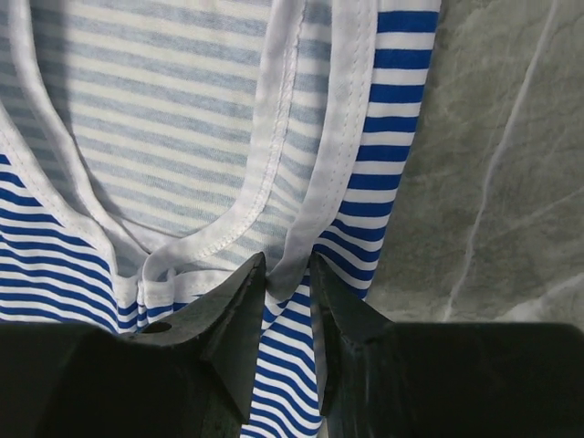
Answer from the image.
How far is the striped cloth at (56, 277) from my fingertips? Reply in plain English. Measured from the fingertips, the striped cloth at (56, 277) is 132 millimeters away.
